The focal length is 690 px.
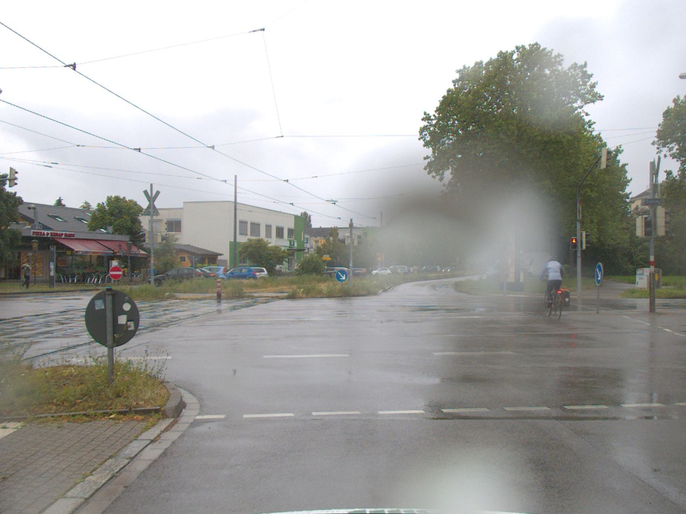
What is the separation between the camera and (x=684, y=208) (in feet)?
133

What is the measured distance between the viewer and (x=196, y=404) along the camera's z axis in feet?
25.4

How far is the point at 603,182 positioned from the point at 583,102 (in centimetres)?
542

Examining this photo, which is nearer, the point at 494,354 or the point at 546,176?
the point at 494,354

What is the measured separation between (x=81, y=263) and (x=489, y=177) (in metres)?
39.2

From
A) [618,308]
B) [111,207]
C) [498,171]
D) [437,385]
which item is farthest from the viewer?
[111,207]

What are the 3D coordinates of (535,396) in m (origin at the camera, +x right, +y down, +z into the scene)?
(2.27, 1.57, 8.09)

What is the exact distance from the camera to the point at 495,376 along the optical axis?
31.3ft

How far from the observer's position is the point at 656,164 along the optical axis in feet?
67.9

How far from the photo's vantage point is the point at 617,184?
46513mm

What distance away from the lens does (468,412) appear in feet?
23.6

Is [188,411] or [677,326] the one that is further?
[677,326]

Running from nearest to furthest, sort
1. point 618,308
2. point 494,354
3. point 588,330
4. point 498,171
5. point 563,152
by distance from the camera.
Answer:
point 494,354 < point 588,330 < point 618,308 < point 563,152 < point 498,171

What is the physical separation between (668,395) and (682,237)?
60.3 meters

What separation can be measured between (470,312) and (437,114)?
3207 centimetres

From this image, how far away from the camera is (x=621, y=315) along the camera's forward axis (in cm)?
1947

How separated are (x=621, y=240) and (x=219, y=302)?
5006 cm

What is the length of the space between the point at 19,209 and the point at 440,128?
29.7m

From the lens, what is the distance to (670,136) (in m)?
37.1

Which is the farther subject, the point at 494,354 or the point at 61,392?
the point at 494,354

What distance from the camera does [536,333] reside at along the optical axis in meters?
14.9

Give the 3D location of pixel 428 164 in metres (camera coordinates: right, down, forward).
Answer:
(6.31, -6.54, 51.15)

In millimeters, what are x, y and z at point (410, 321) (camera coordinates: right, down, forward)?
(1772, 1616, 18220)
